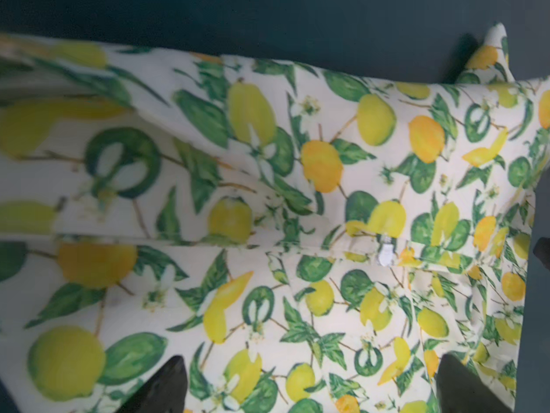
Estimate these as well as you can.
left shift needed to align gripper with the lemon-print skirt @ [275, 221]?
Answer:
Yes.
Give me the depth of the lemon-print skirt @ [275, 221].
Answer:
Approximately 117 millimetres.
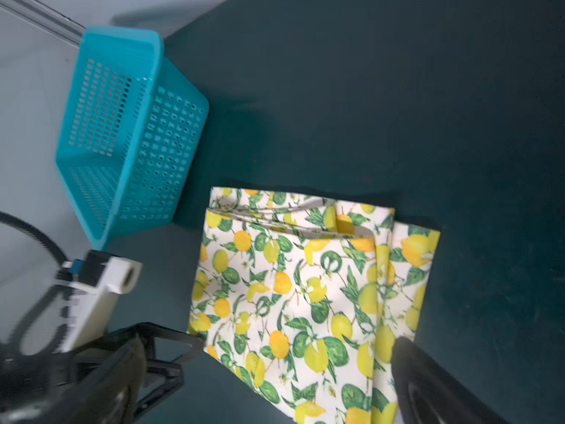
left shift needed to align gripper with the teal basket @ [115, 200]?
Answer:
Yes.
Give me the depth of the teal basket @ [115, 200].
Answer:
Approximately 305 millimetres.
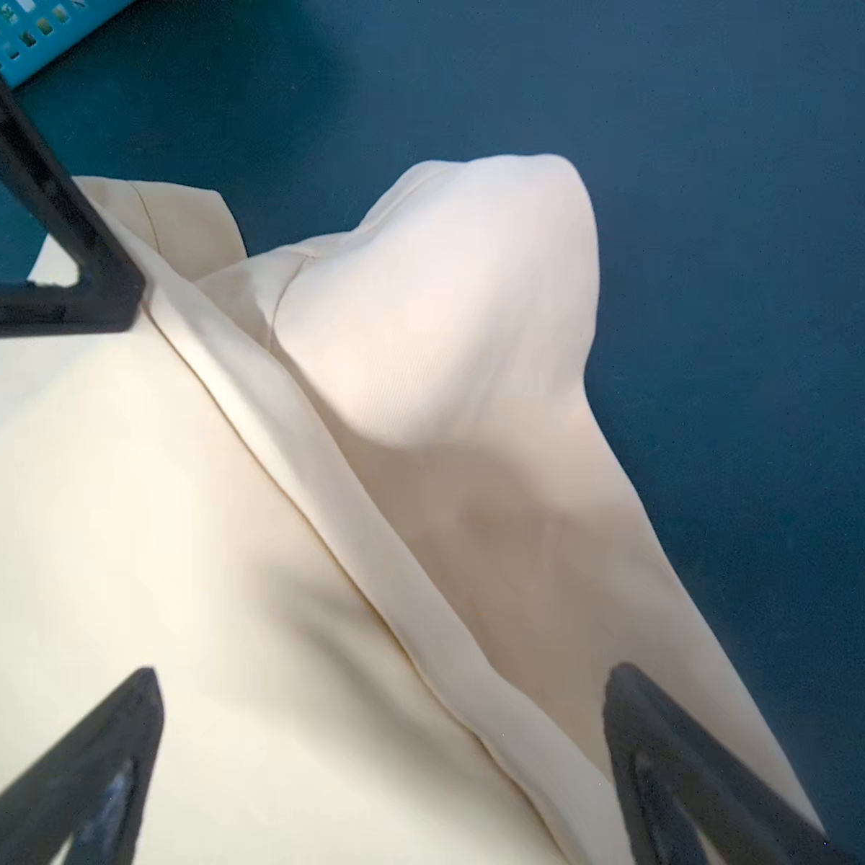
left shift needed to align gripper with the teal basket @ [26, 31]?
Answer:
Yes.
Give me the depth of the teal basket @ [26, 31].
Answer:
Approximately 249 millimetres.
